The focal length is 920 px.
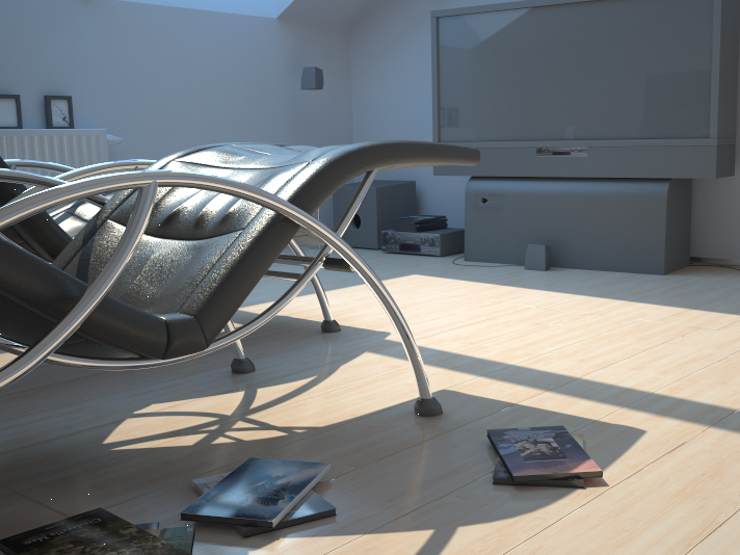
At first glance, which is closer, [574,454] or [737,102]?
[574,454]

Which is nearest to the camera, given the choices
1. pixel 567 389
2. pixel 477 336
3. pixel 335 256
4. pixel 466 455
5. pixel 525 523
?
pixel 525 523

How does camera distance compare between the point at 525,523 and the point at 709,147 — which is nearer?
the point at 525,523

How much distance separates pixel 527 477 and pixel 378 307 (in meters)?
2.14

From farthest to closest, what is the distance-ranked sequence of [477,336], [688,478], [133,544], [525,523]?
[477,336]
[688,478]
[525,523]
[133,544]

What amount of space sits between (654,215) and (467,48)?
1469 mm

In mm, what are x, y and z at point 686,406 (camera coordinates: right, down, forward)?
(842, 345, 2406)

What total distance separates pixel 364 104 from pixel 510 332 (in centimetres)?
350

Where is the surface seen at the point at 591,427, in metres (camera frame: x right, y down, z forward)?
(0.55, 0.37, 2.26)

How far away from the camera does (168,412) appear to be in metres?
2.53

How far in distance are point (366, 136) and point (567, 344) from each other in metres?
3.69

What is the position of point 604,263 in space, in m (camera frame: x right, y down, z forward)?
(1.25, -0.07, 4.84)

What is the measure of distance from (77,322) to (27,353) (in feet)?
0.33

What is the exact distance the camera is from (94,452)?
2.22 meters

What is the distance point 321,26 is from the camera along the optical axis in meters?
6.36

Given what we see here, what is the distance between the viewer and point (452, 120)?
5.38 meters

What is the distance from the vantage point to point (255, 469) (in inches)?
78.0

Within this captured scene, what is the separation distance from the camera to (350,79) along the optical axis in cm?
660

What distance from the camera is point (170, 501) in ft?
6.23

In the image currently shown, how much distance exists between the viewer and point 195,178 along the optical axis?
1.82m

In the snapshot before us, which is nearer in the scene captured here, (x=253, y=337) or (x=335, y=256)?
(x=253, y=337)

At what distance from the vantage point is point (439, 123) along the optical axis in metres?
5.44

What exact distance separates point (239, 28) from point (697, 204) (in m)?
2.99
